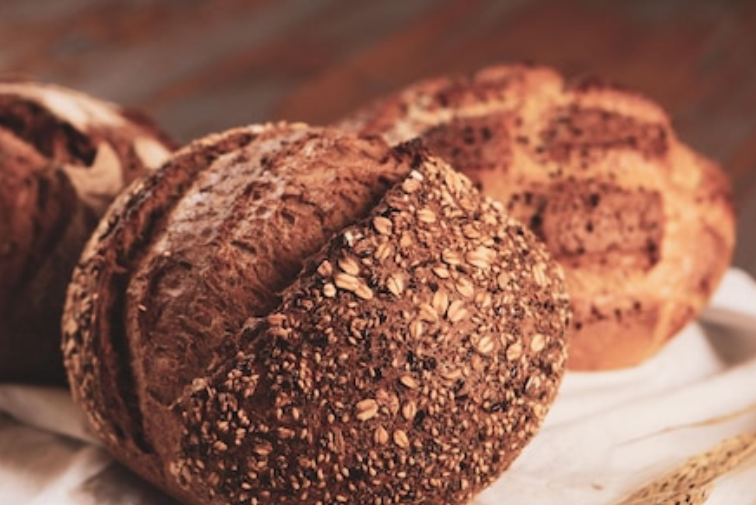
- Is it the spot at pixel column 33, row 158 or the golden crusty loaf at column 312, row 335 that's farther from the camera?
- the spot at pixel column 33, row 158
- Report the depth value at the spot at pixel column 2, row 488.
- 0.762 m
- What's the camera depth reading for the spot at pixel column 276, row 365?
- 0.670 m
